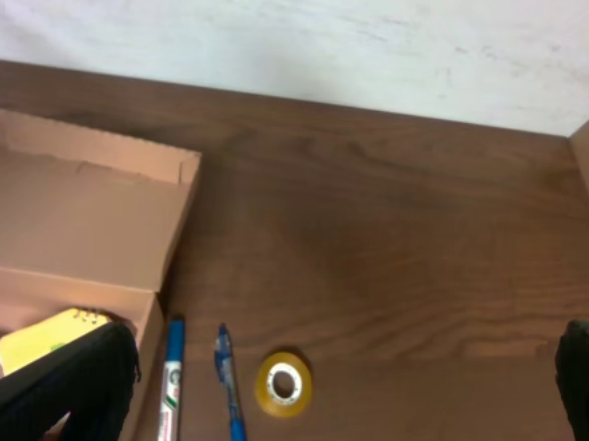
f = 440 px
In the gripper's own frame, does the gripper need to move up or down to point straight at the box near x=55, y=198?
Down.

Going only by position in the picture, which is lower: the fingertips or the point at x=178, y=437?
The point at x=178, y=437.

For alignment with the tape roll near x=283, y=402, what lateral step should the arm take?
Left by 5.8 cm.

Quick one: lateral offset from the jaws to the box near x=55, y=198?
Left by 26.4 cm.

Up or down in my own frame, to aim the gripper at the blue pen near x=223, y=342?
Down.

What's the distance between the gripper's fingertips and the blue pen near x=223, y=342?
~37.1 cm.

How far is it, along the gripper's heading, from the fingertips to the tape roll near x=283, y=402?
~21.8 cm.

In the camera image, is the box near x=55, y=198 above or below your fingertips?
Above.

